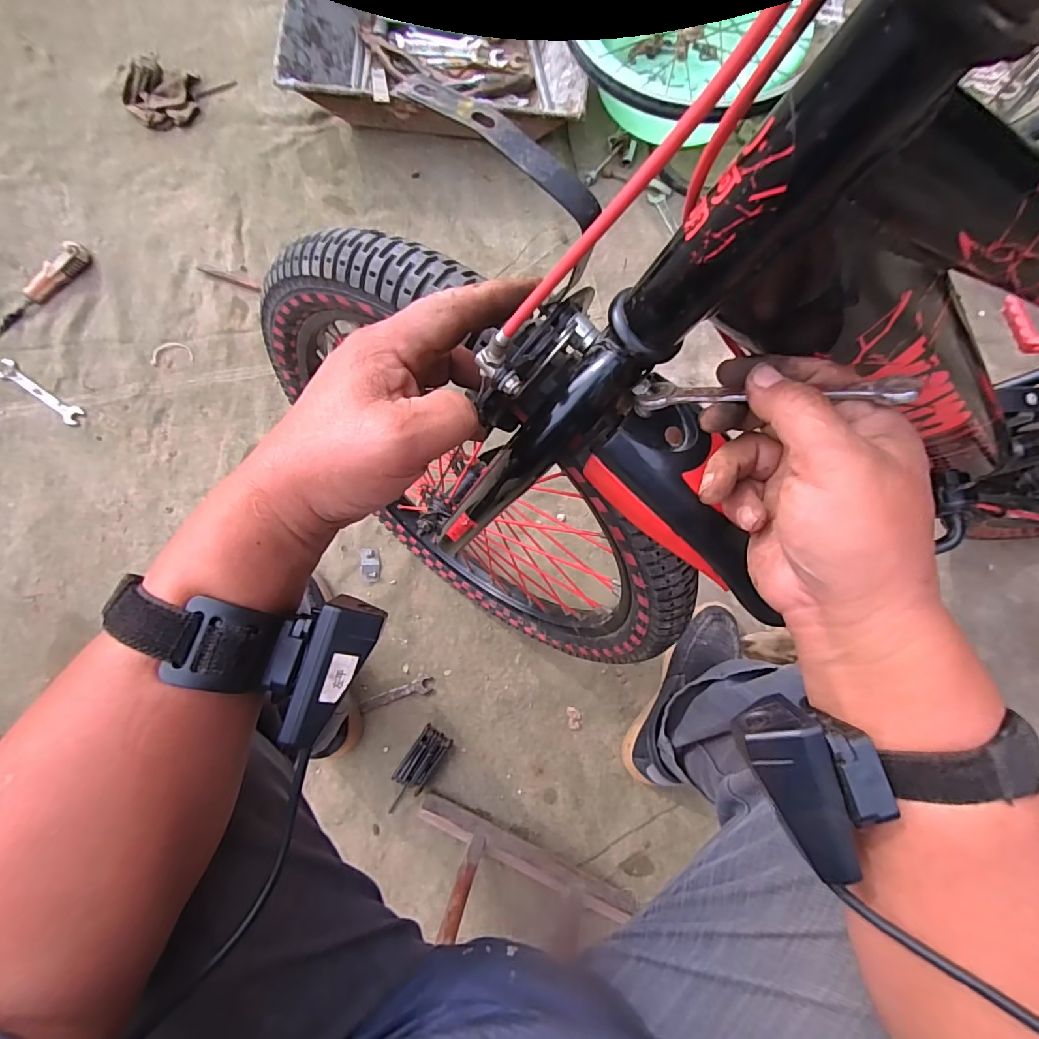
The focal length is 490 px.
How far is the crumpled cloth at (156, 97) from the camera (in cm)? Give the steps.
Endpoints: (121, 83), (200, 83)
Actual span ≈ 13.4 cm
Span in pixels = 200 - 121 = 79 px
Distance = focal length · actual span / span in pixels = 490 · 13.4 / 79 = 83.1 cm
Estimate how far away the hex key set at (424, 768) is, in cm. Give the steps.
Endpoints: (443, 733), (389, 813)
Actual span ≈ 13.8 cm
Span in pixels = √((443 - 389)² + (813 - 733)²) = 97 px
Distance = focal length · actual span / span in pixels = 490 · 13.8 / 97 = 69.7 cm
